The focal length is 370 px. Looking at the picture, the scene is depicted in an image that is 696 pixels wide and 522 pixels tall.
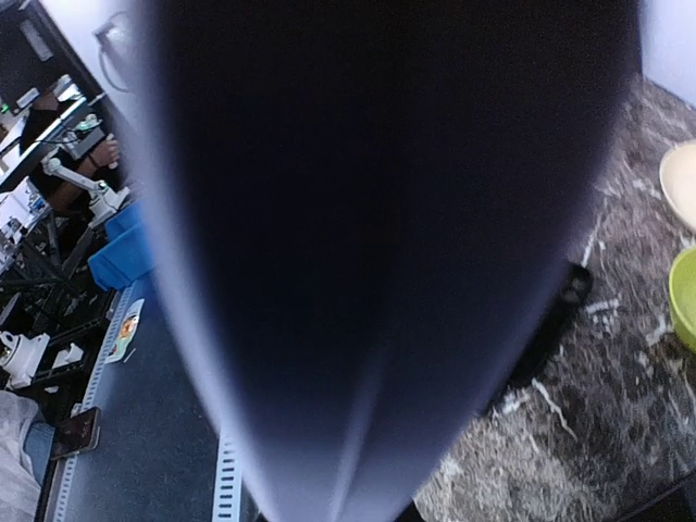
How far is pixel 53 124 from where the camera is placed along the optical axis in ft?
2.149

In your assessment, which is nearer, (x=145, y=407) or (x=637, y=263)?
(x=637, y=263)

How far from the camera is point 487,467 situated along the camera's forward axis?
265 millimetres

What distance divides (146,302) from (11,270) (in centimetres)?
292.4

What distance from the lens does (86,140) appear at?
2.342ft

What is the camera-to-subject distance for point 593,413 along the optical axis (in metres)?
0.249

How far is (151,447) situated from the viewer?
424 mm

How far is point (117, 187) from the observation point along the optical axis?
1.255m

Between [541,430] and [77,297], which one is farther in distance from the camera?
[77,297]

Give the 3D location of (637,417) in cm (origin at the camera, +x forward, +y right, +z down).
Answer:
(22.5, 25.4, 13.1)

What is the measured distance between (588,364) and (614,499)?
126 millimetres

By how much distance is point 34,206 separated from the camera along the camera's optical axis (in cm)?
267.6

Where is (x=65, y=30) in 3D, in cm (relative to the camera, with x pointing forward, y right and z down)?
(46.7, -50.0, -42.5)

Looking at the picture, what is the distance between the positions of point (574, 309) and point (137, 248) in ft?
2.524

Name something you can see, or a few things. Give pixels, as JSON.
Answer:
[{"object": "blurred case", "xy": [381, 272]}]

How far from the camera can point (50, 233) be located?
112.30 inches

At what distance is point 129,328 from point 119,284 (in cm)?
19.0

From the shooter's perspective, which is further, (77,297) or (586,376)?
(77,297)
